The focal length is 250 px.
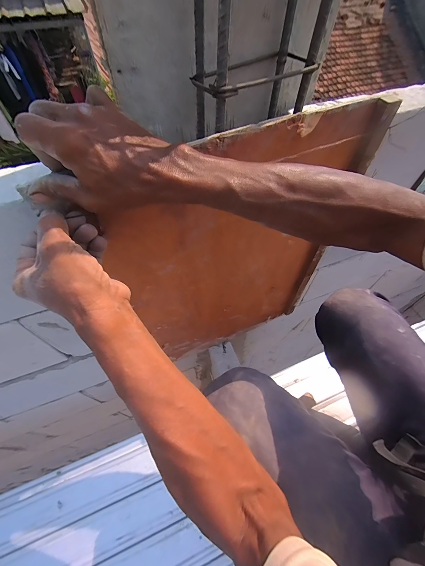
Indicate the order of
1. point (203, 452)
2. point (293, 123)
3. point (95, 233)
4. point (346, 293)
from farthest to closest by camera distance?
point (346, 293)
point (293, 123)
point (95, 233)
point (203, 452)

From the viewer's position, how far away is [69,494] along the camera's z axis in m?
0.540

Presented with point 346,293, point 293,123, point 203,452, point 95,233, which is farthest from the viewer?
point 346,293

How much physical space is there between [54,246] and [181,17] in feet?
0.909

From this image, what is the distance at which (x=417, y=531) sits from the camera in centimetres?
34.0

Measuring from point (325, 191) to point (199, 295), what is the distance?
0.353 m

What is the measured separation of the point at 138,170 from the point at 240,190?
0.318 feet

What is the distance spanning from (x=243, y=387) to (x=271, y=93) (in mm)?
409

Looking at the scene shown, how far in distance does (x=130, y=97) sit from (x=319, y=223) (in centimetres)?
27.4

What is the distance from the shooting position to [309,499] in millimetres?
289

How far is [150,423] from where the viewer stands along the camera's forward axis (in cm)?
22.3

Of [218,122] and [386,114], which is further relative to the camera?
[386,114]

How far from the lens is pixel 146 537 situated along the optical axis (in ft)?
1.616

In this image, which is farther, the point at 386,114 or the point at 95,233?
the point at 386,114

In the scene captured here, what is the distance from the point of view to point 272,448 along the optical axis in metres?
0.301

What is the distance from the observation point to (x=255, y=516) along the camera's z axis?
0.716ft

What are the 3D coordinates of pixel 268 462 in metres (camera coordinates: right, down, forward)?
(0.067, 0.214, 0.298)

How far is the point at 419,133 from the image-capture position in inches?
18.35

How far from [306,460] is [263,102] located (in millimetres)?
488

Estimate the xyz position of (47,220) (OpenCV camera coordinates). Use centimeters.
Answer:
(-15.9, -6.1, 24.3)

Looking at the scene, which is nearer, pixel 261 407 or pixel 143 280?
pixel 261 407

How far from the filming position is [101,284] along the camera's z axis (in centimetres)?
23.6

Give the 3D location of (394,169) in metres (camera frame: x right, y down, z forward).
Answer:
(0.400, -0.249, 0.551)
